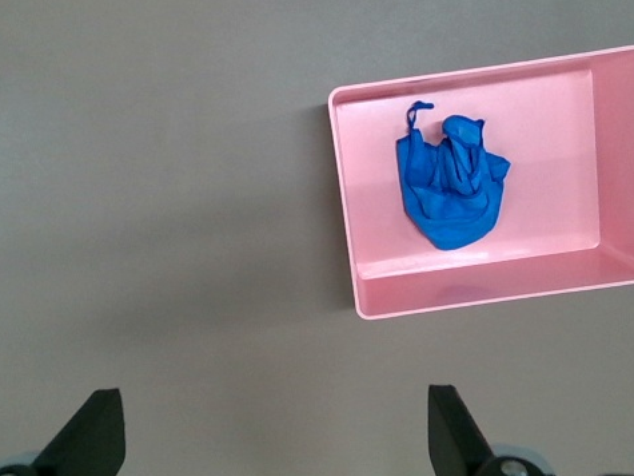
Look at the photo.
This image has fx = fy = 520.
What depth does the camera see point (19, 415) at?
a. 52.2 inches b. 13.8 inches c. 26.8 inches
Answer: c. 26.8 inches
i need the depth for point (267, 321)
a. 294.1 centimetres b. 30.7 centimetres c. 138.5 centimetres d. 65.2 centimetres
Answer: d. 65.2 centimetres
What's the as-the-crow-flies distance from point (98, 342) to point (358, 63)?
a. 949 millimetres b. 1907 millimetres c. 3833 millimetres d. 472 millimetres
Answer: d. 472 millimetres
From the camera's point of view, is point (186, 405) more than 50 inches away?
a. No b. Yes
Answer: a. No
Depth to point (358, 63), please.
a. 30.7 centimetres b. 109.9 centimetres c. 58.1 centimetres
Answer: c. 58.1 centimetres
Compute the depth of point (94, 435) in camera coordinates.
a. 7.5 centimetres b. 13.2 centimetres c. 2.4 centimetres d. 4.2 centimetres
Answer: b. 13.2 centimetres
